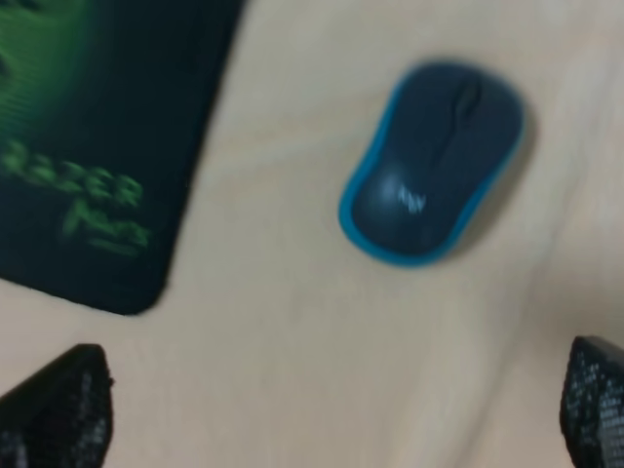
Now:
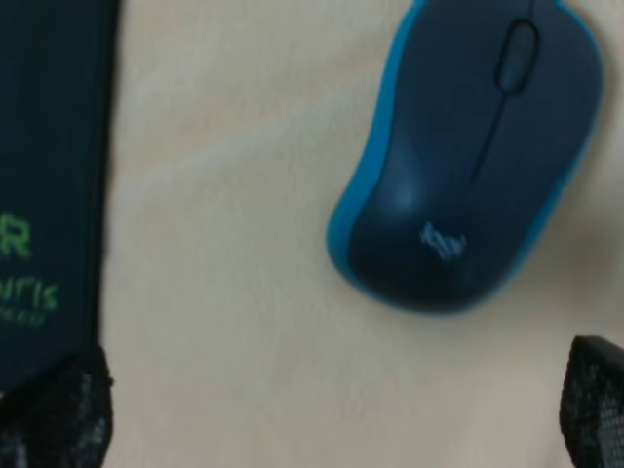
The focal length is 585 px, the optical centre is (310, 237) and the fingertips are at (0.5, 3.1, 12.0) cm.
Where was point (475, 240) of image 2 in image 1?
[432, 203]
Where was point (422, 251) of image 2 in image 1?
[398, 205]
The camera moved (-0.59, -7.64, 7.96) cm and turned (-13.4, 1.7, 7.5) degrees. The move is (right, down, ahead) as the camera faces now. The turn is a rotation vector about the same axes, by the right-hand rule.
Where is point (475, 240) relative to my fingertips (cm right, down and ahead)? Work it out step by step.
Match in image 1: (432, 203)
Lens distortion: small
Without the rotation = (432, 203) rotated by (13.4, -1.7, -7.5) degrees = (404, 47)
Disparity in y = 47 − 240 = -193 px
Pixels from centre = 47 − 237 = -190 px
Depth = (focal length × move down − pixels from centre × move ahead) ÷ disparity = (585 × (-7.64) − (-190) × 7.96) ÷ (-193) = (-4469.4 − (-1512.4)) ÷ (-193) = -2957 ÷ (-193) = 15.3 cm
Right of the camera = (x − centre x) × depth ÷ focal length = (475 − 310) × 15.3 ÷ 585 = 4.3 cm
Down from the camera = (y − centre y) × depth ÷ focal length = (240 − 237) × 15.3 ÷ 585 = 0.1 cm
From the fingertips = (right, down, depth) − fingertips = (4.3, 0.1, 15.3) − (0.5, 3.1, 12.0) = (3.8, -3.0, 3.3) cm
Between the fingers? no
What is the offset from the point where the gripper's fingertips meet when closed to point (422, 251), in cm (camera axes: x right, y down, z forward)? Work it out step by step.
Match in image 1: (398, 205)
Lens distortion: small
Without the rotation = (398, 205) rotated by (13.4, -1.7, -7.5) degrees = (369, 53)
Disparity in y = 53 − 251 = -198 px
Pixels from centre = 53 − 237 = -184 px
Depth = (focal length × move down − pixels from centre × move ahead) ÷ disparity = (585 × (-7.64) − (-184) × 7.96) ÷ (-198) = (-4469.4 − (-1464.64)) ÷ (-198) = -3004.76 ÷ (-198) = 15.2 cm
Right of the camera = (x − centre x) × depth ÷ focal length = (422 − 310) × 15.2 ÷ 585 = 2.9 cm
Down from the camera = (y − centre y) × depth ÷ focal length = (251 − 237) × 15.2 ÷ 585 = 0.4 cm
From the fingertips = (right, down, depth) − fingertips = (2.9, 0.4, 15.2) − (0.5, 3.1, 12.0) = (2.4, -2.7, 3.2) cm
Between the fingers? no
